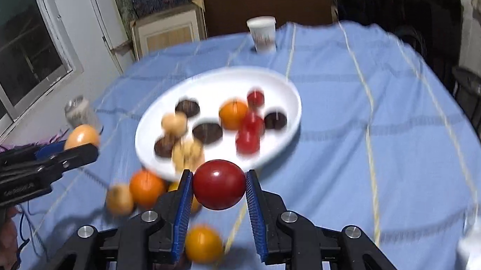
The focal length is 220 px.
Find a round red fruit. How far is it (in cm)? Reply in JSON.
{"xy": [219, 189], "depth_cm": 11.3}
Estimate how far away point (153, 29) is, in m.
1.47
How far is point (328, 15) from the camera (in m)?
1.09
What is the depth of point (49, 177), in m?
0.12
